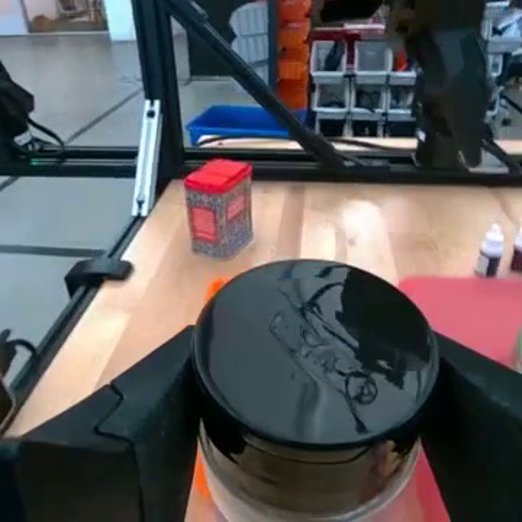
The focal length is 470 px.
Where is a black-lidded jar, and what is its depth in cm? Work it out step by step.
Pixel: (316, 348)
Opposite edges: (202, 391), (431, 388)
Apparent size = sqrt((431 - 202)**2 + (391 - 388)**2) = 229 px
Real size ~ 3.9 cm
Distance from the camera = focal length * real size / apparent size = 470 * 3.9 / 229 = 8.0 cm
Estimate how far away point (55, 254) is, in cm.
211.8
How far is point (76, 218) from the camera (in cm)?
242.6
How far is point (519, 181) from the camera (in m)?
0.59
